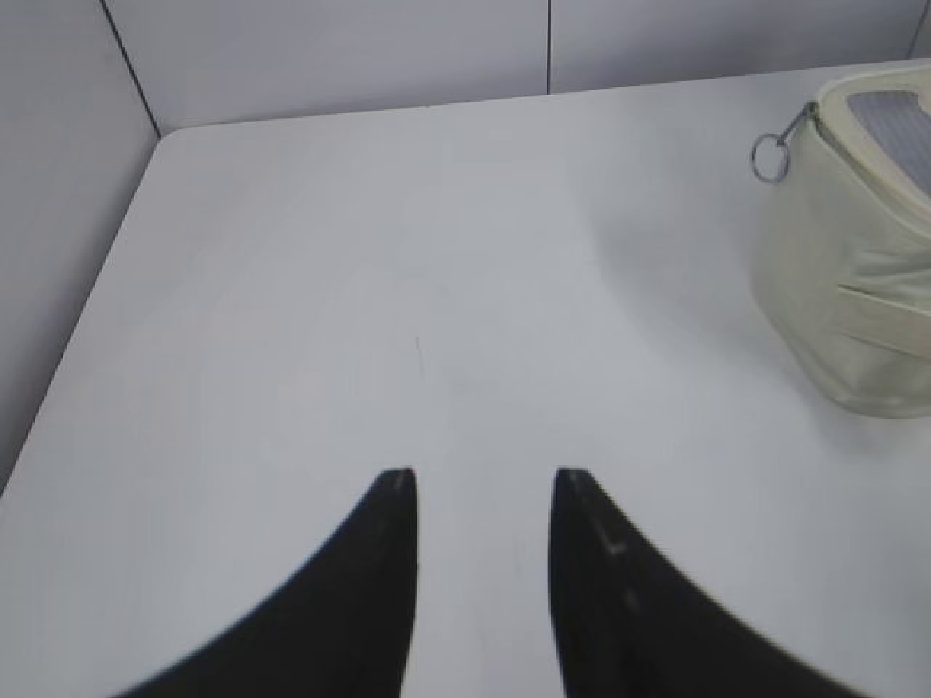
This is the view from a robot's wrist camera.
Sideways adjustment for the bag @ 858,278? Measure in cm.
20cm right
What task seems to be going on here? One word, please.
Unclear
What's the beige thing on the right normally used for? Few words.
Holding or carrying things
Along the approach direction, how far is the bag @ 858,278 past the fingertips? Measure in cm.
approx. 25cm
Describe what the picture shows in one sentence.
Two dark gripper fingers point over a mostly empty white surface, with a beige fabric bag-like container with a small ring attached at the right edge.
